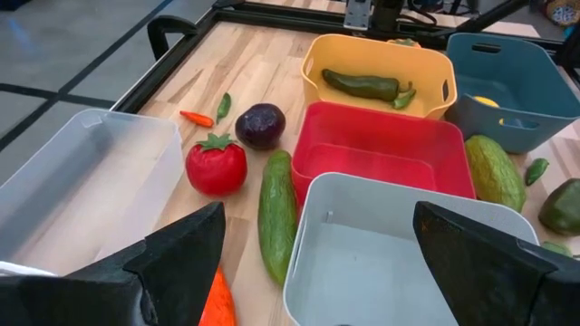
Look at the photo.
> The cucumber at [275, 213] and the plum at [260, 126]: which of them is farther from the lens?
the plum
> The tomato at [216, 165] and pixel [105, 101]: which of them is farther from the lens?
pixel [105, 101]
> Pixel [144, 71] and pixel [562, 300]: which of them is farther from the lens?
pixel [144, 71]
> Pixel [104, 87] and pixel [290, 128]: which of them is farther from the lens?
pixel [104, 87]
> Pixel [218, 14] and pixel [240, 258]: which of them is farther from the lens?
pixel [218, 14]
> How distant is the plum at [260, 126] from the tomato at [216, 165], in centimeters?
8.4 centimetres
> How far does pixel [562, 300] sit from the cucumber at [275, 213], in centimeters?
25.0 centimetres
> Quick check: how far is pixel [240, 258] from pixel [290, 128], in centimeters?
20.9 centimetres
